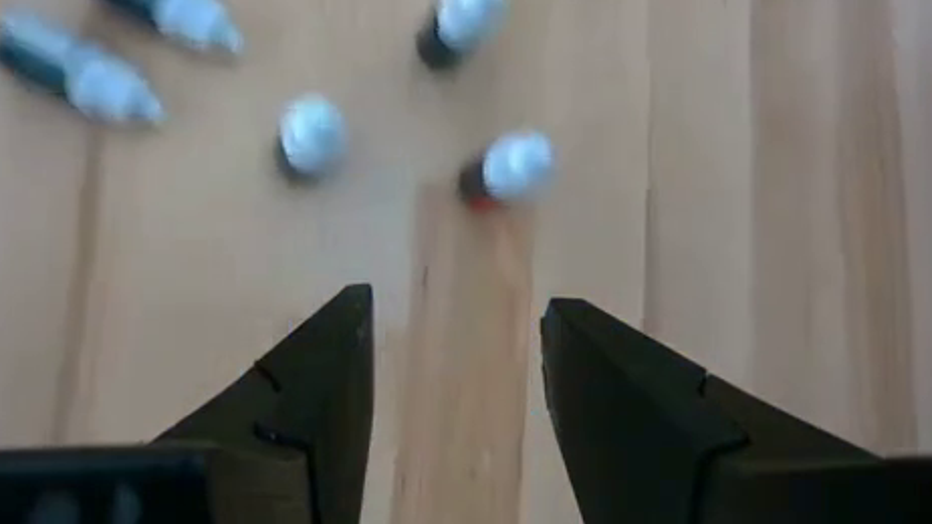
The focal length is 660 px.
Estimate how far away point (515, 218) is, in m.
0.227
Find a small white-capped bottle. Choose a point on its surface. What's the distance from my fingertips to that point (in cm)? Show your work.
Where the fingertips would meet: pixel (467, 317), depth ~ 11.0 cm
Small white-capped bottle: pixel (63, 65), depth ~ 18.1 cm
Ahead = object depth - fingertip depth = 18.1 - 11.0 = 7.1 cm
Right of the fingertips ~ -10.6 cm
Down from the fingertips ~ -5.8 cm
Total distance = sqrt(ahead**2 + right**2 + down**2) = sqrt(7.1**2 + (-10.6)**2 + (-5.8)**2) = 14.0 cm
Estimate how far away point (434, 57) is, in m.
0.226
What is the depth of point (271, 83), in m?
0.213
